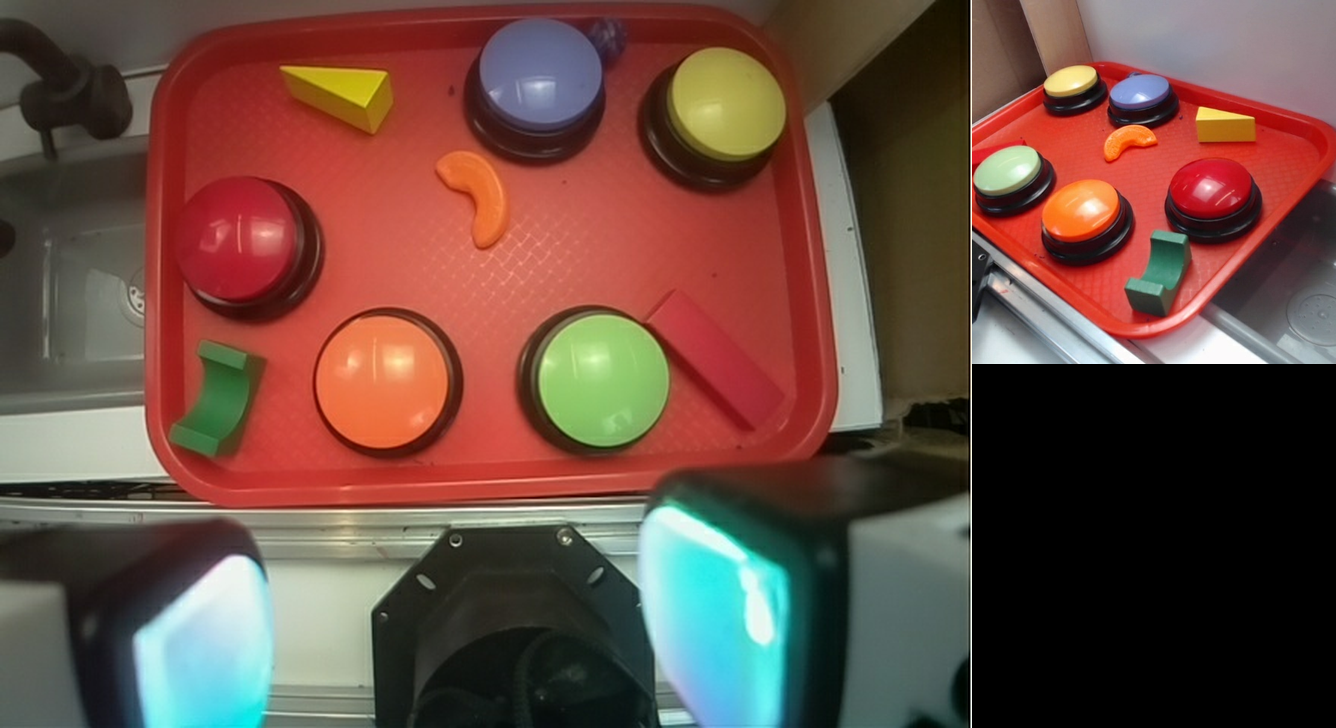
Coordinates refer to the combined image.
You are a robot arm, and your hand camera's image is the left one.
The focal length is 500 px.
Find the true width of the glossy orange dome button at x=386, y=380. Give it in centimetres. A rough figure will do. -> Roughly 8 cm.
